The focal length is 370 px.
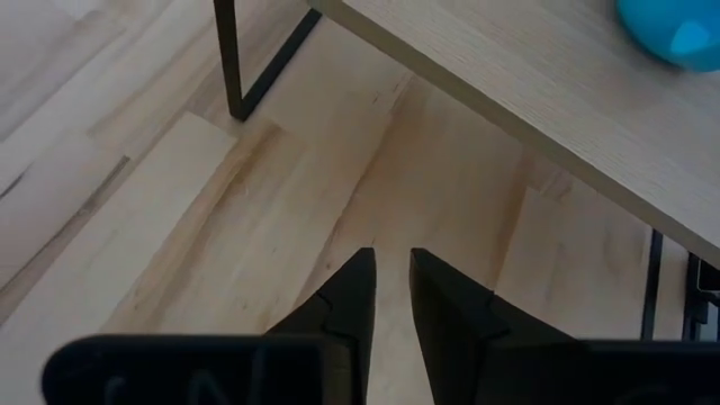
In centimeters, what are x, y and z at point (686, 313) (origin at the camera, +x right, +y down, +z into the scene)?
(32.6, 10.8, 36.2)

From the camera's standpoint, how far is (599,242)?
355 mm

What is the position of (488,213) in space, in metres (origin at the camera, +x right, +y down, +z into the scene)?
(0.112, 0.006, 0.324)

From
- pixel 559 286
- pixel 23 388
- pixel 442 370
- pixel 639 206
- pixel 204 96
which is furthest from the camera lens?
pixel 559 286

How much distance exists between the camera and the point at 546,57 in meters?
0.172

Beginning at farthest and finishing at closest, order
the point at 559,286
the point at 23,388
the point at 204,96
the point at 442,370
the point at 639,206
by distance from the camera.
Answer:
the point at 559,286
the point at 204,96
the point at 23,388
the point at 639,206
the point at 442,370

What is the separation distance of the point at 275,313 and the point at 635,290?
342 mm

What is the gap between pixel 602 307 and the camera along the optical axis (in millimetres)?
334

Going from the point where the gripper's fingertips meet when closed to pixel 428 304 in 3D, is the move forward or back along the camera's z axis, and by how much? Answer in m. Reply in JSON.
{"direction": "back", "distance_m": 0.024}

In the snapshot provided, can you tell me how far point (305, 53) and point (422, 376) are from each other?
275 millimetres

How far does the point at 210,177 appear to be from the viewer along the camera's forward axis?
10.24 inches

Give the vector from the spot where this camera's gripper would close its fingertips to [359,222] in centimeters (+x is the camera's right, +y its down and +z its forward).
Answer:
(-1.3, -0.7, 17.5)

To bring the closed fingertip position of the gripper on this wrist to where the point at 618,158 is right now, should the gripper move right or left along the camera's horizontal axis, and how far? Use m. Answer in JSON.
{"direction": "right", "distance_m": 0.109}

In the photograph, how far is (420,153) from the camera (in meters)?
0.319

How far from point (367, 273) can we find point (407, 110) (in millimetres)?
263

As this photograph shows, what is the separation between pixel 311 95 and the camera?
30.1 centimetres

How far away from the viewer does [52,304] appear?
21.3 centimetres

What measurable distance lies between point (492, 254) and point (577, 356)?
29.3cm

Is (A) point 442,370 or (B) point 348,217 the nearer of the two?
(A) point 442,370

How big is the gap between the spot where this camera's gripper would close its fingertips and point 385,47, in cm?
9.6

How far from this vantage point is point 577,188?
365 millimetres

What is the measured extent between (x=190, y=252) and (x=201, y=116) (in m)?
0.101

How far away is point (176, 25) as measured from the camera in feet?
0.926

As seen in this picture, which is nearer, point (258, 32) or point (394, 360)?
point (394, 360)

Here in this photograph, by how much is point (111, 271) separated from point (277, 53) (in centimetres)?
20.3

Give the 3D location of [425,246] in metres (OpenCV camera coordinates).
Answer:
(0.051, 0.033, 0.296)

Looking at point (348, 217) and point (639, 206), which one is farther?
point (348, 217)
